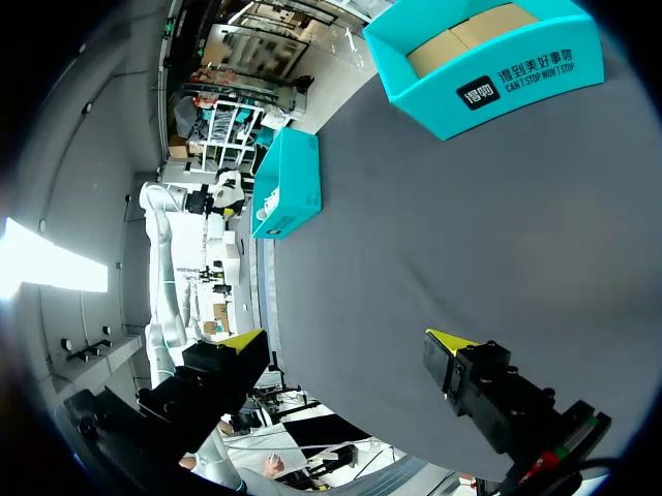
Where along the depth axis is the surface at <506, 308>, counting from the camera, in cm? about 23.9 cm
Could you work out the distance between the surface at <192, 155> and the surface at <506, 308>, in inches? about 225.4 in
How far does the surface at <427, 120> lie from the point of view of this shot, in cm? about 26.9 cm
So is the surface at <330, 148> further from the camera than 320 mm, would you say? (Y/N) Y
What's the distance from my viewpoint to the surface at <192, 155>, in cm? about 374.6 cm
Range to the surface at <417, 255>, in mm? about 373 mm
